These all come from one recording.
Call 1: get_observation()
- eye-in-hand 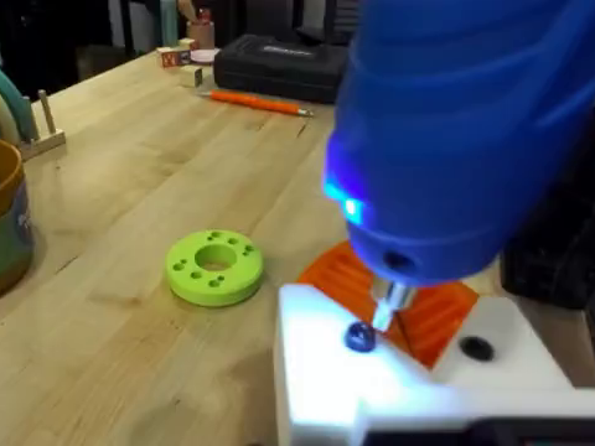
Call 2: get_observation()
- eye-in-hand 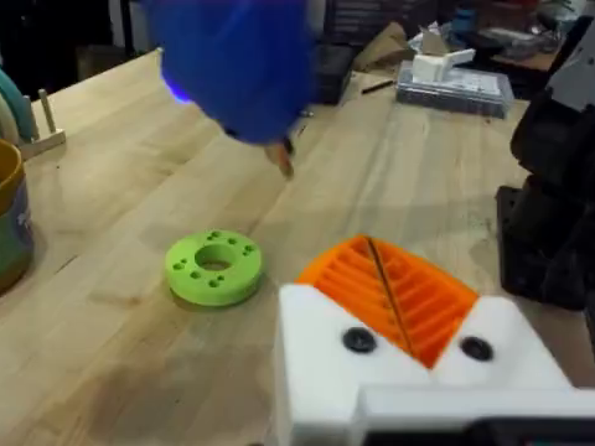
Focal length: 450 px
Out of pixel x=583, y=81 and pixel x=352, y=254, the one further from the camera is pixel x=583, y=81.
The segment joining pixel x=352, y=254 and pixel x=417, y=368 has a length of 5.2 centimetres.
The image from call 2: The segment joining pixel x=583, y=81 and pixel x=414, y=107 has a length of 46.3 centimetres.
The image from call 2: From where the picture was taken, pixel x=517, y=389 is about 9.7 centimetres away.
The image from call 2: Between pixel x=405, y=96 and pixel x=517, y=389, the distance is 79.3 centimetres.
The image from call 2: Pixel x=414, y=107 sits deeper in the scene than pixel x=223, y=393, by 51.1 centimetres.
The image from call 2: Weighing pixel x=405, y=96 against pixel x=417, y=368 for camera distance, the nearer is pixel x=417, y=368.
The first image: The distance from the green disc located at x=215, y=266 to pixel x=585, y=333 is 32.3 centimetres.
